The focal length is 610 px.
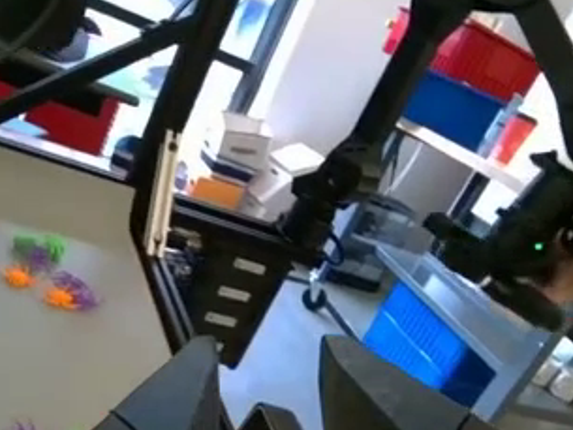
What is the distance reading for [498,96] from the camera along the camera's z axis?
2449mm

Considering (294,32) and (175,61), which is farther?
(294,32)

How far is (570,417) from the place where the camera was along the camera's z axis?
216.5 centimetres

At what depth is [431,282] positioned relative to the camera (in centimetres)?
292.6

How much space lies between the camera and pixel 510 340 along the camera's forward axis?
2502mm

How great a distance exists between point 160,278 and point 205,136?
9.623ft

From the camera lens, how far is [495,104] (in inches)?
94.92

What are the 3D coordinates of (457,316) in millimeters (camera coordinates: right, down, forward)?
(689, 421, 2602)

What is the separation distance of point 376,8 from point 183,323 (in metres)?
2.98

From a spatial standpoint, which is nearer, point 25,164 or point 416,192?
point 25,164

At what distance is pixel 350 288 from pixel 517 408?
156.2 cm

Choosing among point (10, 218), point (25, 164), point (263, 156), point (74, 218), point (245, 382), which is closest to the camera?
point (10, 218)

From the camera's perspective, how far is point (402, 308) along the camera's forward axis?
9.311ft

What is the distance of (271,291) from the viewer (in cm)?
82.8

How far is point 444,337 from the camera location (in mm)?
2567

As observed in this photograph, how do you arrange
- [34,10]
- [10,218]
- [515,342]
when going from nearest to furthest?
[34,10] → [10,218] → [515,342]

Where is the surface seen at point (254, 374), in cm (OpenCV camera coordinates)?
(-11.9, 58.0, 218.6)

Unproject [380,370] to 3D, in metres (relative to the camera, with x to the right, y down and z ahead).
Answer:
(0.013, 0.022, 0.087)

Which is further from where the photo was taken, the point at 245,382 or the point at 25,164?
the point at 245,382

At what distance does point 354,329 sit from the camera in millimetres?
3021

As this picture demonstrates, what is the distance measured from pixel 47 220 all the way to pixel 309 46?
112.22 inches

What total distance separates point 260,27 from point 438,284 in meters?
1.69

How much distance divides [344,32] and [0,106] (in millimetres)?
2825
